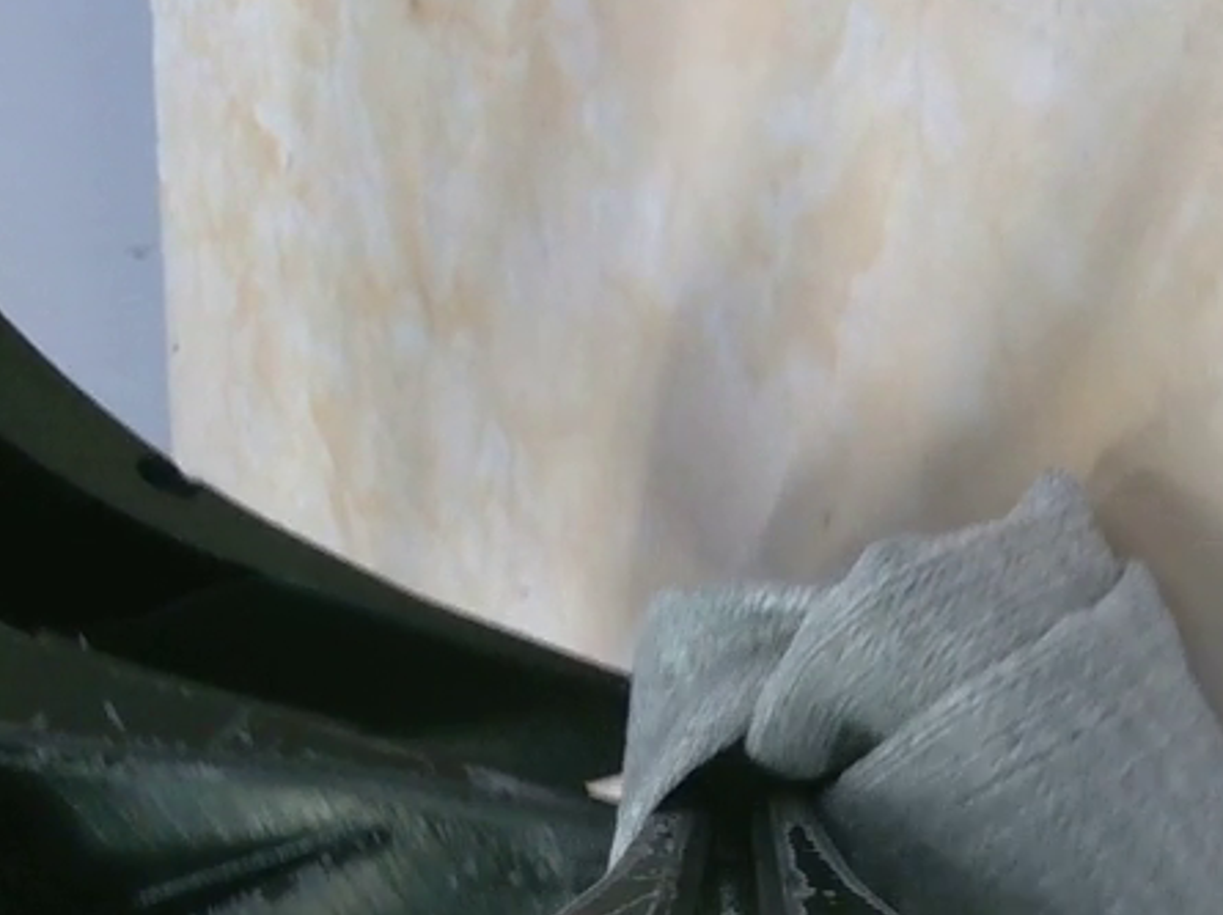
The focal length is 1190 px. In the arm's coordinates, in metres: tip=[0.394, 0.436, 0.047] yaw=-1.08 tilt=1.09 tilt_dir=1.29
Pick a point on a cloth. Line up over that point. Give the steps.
Cloth: pixel (963, 685)
Spot straight below the gripper: (877, 766)
Gap right in the picture ≈ 0.038 m
Gap up in the picture ≈ 0.023 m
Picture right, in the arm's axes = (cos(yaw), sin(yaw)) = (cos(-1.08), sin(-1.08)) = (0.471, -0.882)
Picture up, in the arm's axes = (-sin(yaw), cos(yaw)) = (0.882, 0.471)
Move = gap right × picture right + gap up × picture up = 0.038 × (0.471, -0.882) + 0.023 × (0.882, 0.471) = (0.038, -0.023) m
Target = tip + move = (0.394, 0.436) + (0.038, -0.023) = (0.432, 0.413) m
Distance to move = √(0.038² + (-0.023)²) = 0.044 m
Lined up before the move (within 0.02 m)? 0.044 ≥ 0.02, so no
